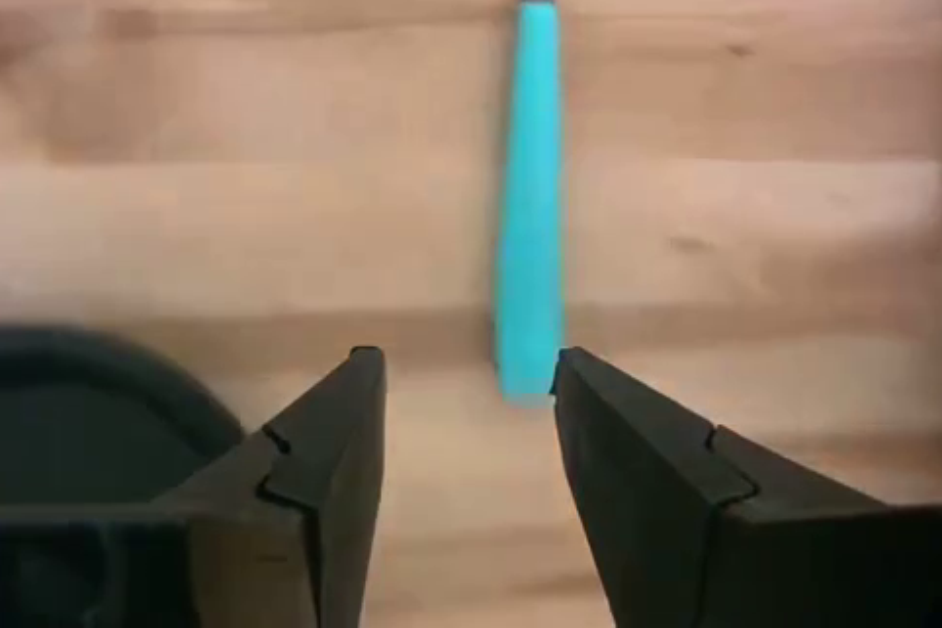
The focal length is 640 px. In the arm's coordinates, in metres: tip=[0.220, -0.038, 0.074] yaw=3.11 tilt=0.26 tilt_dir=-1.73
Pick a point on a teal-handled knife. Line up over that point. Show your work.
Teal-handled knife: pixel (530, 315)
Going straight down, the gripper lands at: (451, 306)
Offset right in the picture ≈ 0.023 m
Offset up in the picture ≈ -0.001 m
Picture right, in the arm's axes = (cos(yaw), sin(yaw)) = (cos(3.11), sin(3.11)) = (-1.000, 0.032)
Picture up, in the arm's axes = (-sin(yaw), cos(yaw)) = (-0.032, -1.000)
Move = offset right × picture right + offset up × picture up = 0.023 × (-1.000, 0.032) + (-0.001) × (-0.032, -1.000) = (-0.023, 0.002) m
New position = tip + move = (0.220, -0.038) + (-0.023, 0.002) = (0.197, -0.036) m
Distance to move = √((-0.023)² + 0.002²) = 0.023 m
Already lined up (within 0.02 m)? 0.023 ≥ 0.02, so no
